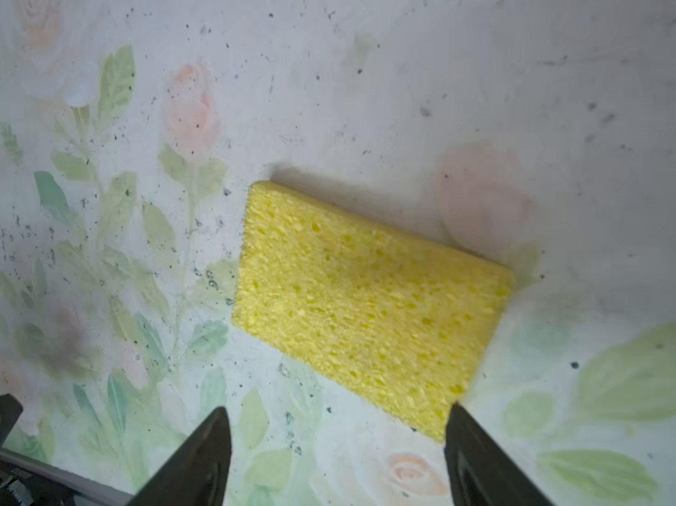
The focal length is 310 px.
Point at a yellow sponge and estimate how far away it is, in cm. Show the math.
Position in the image: (384, 306)
Edges: (242, 249), (479, 358)
Size in pixels = sqrt((479 - 242)**2 + (358 - 249)**2) = 261 px
Physical size ~ 11.7 cm
Depth = focal length * physical size / size in pixels = 310 * 11.7 / 261 = 13.9 cm
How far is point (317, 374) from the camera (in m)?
0.17
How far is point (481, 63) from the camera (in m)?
0.12
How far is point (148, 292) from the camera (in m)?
0.22
